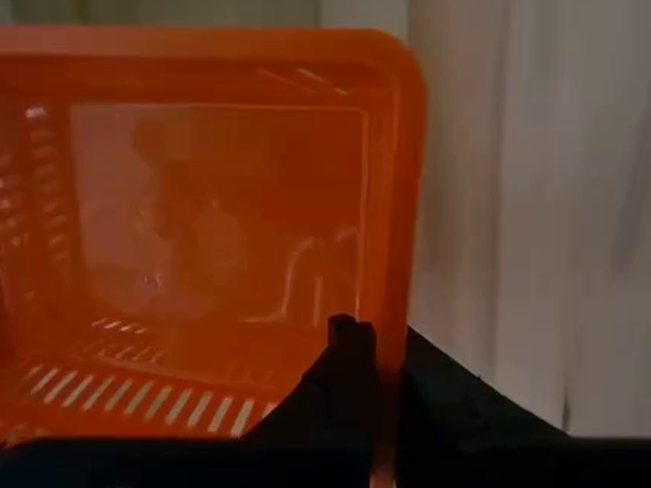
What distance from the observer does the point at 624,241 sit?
0.425ft

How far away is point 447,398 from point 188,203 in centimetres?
10.7

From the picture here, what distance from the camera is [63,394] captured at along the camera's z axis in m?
0.157

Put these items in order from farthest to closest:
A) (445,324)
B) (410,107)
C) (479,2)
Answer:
(445,324)
(479,2)
(410,107)

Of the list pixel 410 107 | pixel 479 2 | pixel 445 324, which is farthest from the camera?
pixel 445 324

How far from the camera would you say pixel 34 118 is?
15.2 cm

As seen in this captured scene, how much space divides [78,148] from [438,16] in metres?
0.111

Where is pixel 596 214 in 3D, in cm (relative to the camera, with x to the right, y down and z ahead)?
(7.2, -0.8, 12.9)

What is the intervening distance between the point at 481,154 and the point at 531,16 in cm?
3.5

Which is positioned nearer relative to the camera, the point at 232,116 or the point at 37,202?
the point at 232,116

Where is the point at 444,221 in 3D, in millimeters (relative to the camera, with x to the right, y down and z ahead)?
(33, -6, 135)

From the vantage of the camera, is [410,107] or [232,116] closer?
[410,107]

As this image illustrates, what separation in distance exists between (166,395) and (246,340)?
3.0 centimetres

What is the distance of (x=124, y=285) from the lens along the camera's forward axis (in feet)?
0.537

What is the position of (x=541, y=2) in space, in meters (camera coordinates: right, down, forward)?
(0.053, -0.059, 0.119)

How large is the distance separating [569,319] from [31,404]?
0.539 feet

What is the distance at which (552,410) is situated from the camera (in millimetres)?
144

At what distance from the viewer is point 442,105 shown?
0.128m

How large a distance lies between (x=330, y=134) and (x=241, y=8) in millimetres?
39

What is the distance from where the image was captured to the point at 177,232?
0.154 m

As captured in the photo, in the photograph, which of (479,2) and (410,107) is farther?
(479,2)

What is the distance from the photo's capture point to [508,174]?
0.426 ft

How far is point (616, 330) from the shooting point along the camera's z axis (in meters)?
0.136
